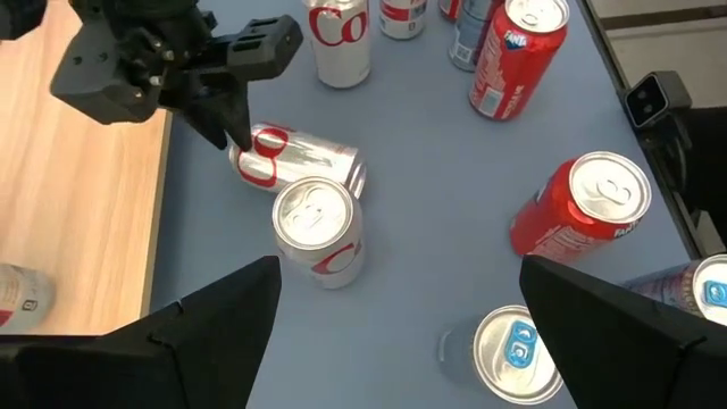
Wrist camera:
**Question:** Reading the picture like a line of English text, which of the silver can at (x=291, y=155) or the silver-topped can at (x=493, y=353) would you reach last?
(A) the silver can
(B) the silver-topped can
**Answer:** B

**Question:** Going to the silver can at (x=291, y=155) and then back again, does the gripper move leftward first, in the camera's view?
(A) no
(B) yes
**Answer:** B

**Question:** If the silver-topped can at (x=493, y=353) were perfectly sharp in this shot, would any blur on the silver can at (x=291, y=155) come from it being behind the focus or in front of the focus?
(A) behind the focus
(B) in front of the focus
**Answer:** A

**Question:** Would the silver-topped can at (x=493, y=353) appear on the left or right if this photo were shown mirrored?
(A) left
(B) right
**Answer:** A

**Question:** Of the statements the silver-topped can at (x=493, y=353) is nearer or the silver can at (x=291, y=155) is nearer, regarding closeness to the lens, which one holds?
(A) the silver can is nearer
(B) the silver-topped can is nearer
**Answer:** B

